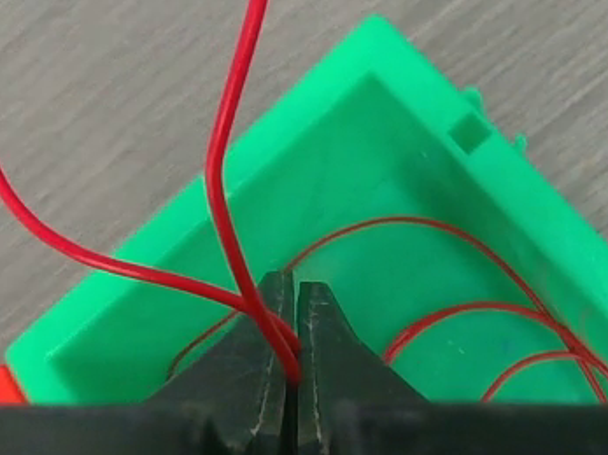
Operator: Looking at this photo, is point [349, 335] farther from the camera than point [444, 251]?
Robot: no
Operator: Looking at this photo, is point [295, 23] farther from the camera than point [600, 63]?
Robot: yes
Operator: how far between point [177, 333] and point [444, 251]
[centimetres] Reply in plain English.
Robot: About 8.5 centimetres apart.
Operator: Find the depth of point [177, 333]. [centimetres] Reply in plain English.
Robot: About 19.0 centimetres from the camera.
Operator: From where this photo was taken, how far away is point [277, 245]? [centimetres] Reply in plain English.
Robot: It's 20.4 centimetres away.
